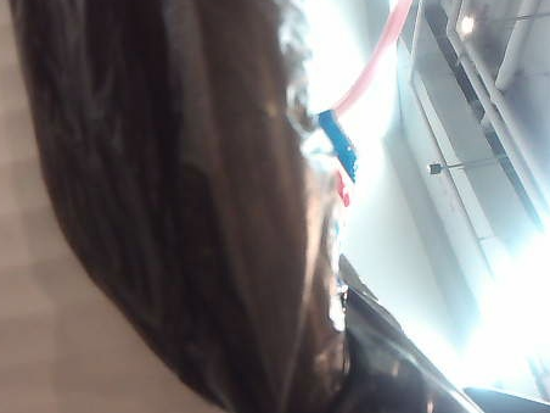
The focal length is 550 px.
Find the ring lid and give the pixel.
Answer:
(380, 52)

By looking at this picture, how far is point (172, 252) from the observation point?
98mm

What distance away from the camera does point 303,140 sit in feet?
0.32

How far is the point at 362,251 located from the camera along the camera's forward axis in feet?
18.17

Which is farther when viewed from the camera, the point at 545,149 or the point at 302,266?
the point at 545,149

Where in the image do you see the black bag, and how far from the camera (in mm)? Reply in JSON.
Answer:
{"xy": [175, 168], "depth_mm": 96}

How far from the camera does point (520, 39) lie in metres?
4.33

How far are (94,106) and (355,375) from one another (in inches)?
2.59

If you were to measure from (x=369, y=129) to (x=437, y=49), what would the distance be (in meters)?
1.16

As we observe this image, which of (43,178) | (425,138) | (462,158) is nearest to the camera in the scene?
(43,178)

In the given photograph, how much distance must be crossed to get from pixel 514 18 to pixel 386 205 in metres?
2.22

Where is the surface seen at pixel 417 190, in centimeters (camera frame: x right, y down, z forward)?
(158.0, -17.7, 599.3)

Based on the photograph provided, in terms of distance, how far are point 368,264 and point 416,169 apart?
1392mm

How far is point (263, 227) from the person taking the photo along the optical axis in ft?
0.31

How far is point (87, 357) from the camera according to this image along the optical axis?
118 mm

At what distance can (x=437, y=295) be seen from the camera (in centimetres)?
526.5

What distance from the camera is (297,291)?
0.304 feet

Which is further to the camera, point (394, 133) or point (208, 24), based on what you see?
point (394, 133)

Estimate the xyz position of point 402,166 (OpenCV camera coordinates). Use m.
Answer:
(1.444, -0.459, 6.178)
